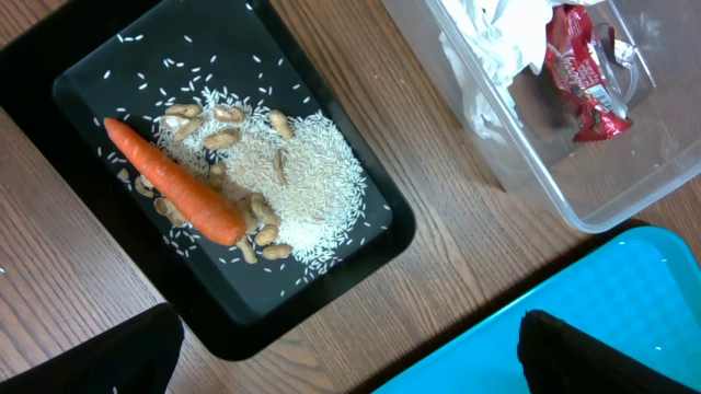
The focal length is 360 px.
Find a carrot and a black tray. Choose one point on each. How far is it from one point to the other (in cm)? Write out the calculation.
Carrot: at (205, 208), depth ~ 26.2 cm
Black tray: at (237, 332), depth ~ 30.3 cm
Offset in the image plane ~ 10.8 cm
Depth offset = 30.3 - 26.2 = 4.1 cm
Straight-line distance = sqrt(offset in the image plane**2 + depth offset**2) = sqrt(10.8**2 + 4.1**2) = 11.6 cm
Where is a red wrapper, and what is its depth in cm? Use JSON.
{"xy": [571, 58], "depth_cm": 25.3}
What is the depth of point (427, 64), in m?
0.287
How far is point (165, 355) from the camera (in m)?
0.088
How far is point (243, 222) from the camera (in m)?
0.272
